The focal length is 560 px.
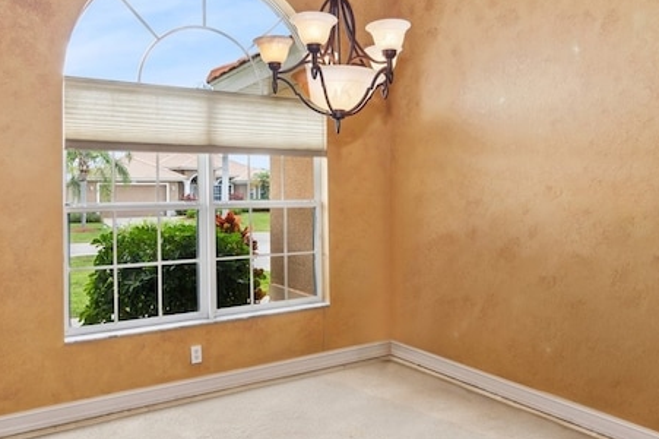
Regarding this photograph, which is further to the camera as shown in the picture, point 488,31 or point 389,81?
point 488,31

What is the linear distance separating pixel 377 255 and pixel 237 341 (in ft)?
4.19

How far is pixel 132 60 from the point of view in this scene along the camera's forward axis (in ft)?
11.6

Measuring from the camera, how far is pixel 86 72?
11.1 feet

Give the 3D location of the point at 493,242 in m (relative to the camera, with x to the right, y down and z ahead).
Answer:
(1.06, 0.15, 3.57)

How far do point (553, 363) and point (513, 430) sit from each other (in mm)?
465

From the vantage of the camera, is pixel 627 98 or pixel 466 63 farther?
pixel 466 63

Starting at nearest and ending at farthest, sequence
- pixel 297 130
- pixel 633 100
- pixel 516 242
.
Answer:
pixel 633 100 < pixel 516 242 < pixel 297 130

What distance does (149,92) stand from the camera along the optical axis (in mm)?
3529

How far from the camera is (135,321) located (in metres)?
3.65

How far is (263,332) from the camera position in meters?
3.95

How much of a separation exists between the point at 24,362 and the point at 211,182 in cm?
149

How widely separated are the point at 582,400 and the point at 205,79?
9.97 feet

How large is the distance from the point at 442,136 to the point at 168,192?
191 centimetres

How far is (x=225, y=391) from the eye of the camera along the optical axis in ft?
12.3

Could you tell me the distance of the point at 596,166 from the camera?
9.54 feet

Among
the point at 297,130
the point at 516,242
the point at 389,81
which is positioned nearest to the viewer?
the point at 389,81

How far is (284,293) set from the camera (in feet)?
13.9

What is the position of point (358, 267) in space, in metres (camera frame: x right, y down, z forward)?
(0.23, 0.37, 4.34)

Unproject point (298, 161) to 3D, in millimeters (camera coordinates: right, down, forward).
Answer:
(-232, -446, 4299)

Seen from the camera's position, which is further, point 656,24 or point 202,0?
point 202,0

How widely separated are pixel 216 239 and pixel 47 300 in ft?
3.61

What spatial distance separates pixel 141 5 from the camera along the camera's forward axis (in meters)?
3.53
